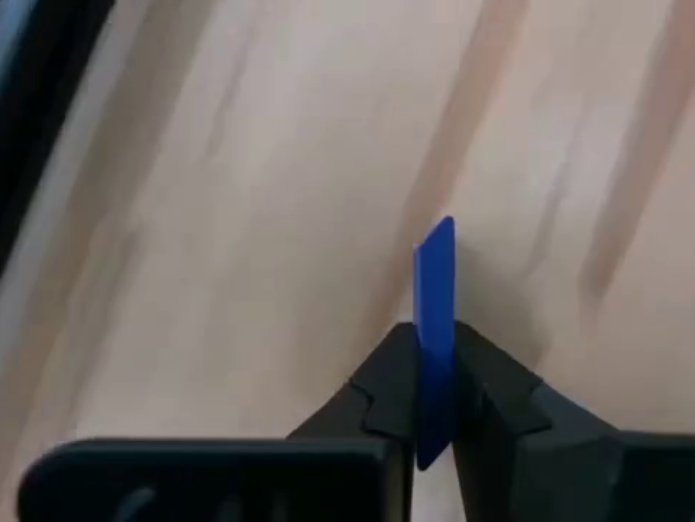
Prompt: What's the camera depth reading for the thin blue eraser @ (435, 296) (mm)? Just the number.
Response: 85

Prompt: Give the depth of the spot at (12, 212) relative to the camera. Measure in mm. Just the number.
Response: 119

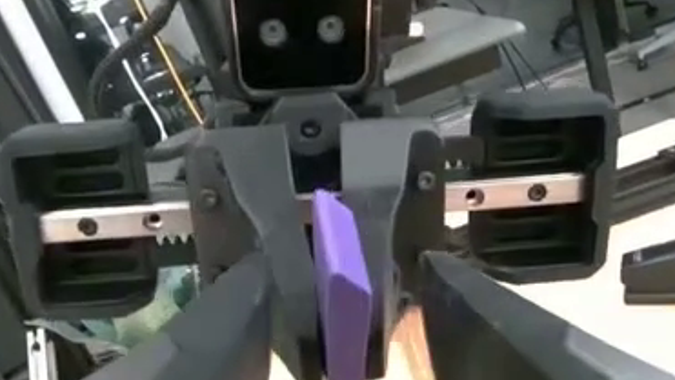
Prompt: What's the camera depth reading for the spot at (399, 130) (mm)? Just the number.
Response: 163

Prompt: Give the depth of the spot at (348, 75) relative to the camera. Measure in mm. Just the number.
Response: 179

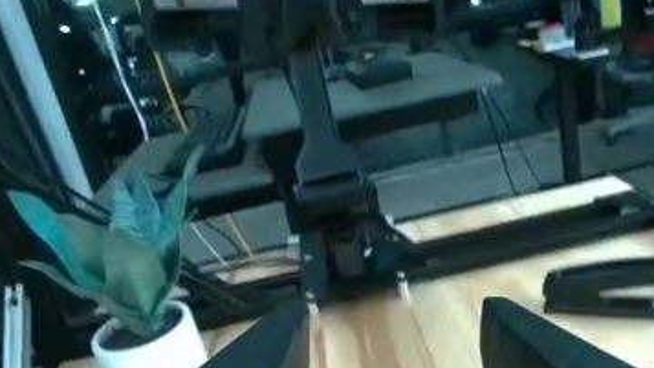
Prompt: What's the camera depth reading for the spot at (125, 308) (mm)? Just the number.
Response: 537

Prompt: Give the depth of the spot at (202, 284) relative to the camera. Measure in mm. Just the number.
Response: 678

